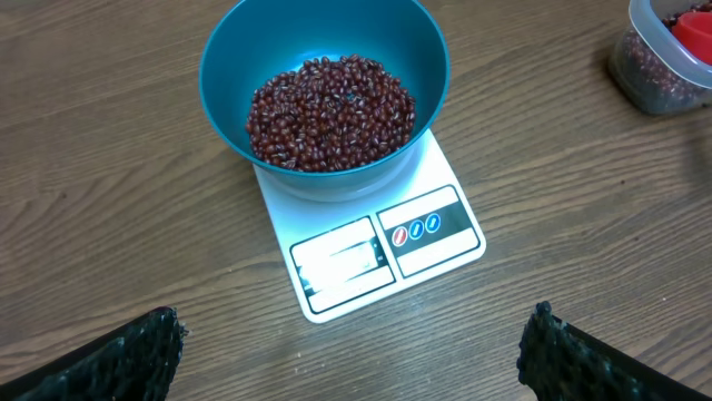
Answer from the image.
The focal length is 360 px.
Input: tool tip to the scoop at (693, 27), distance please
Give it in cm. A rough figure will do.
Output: 40 cm
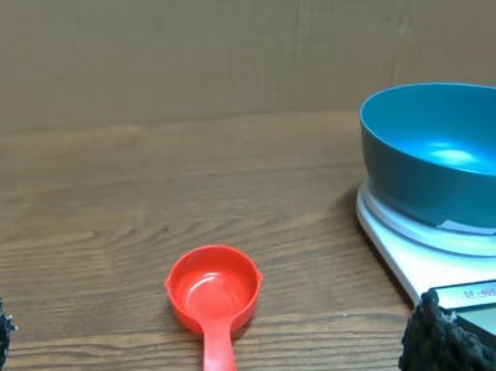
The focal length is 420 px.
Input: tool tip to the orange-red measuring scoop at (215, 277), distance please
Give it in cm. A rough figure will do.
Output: 23 cm
